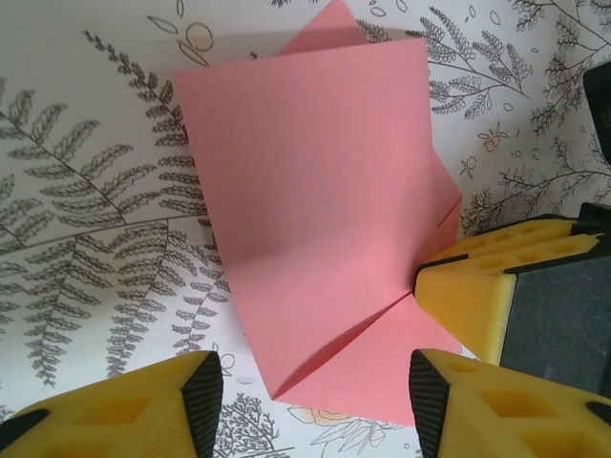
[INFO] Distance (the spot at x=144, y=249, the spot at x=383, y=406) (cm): 12
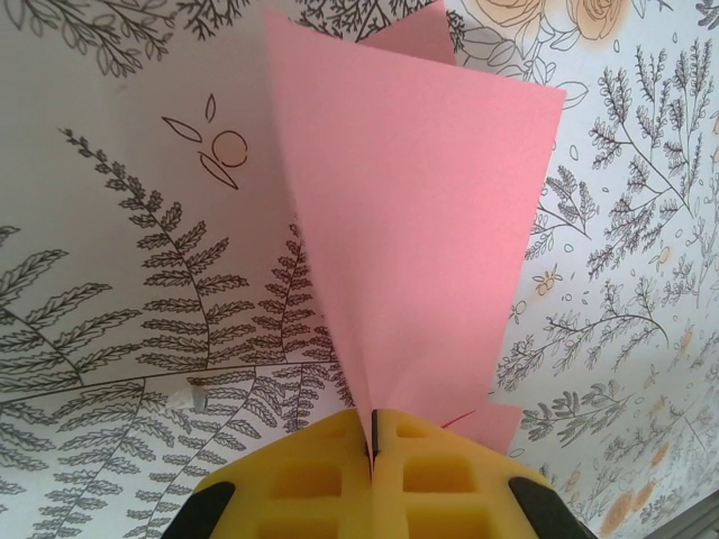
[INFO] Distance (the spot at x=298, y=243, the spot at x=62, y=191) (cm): 5
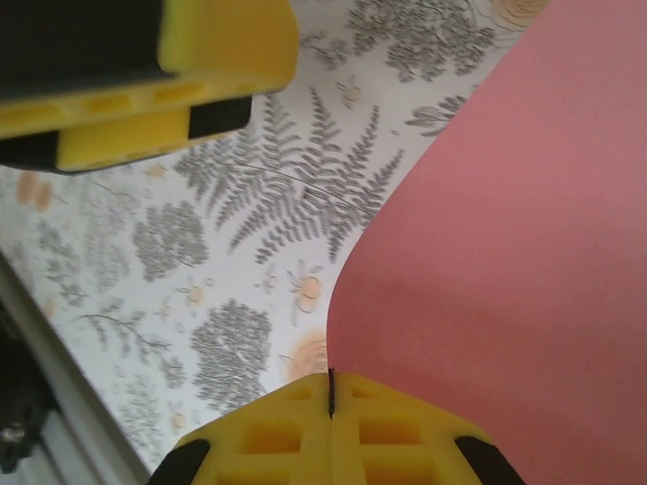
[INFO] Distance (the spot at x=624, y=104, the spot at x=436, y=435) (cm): 14
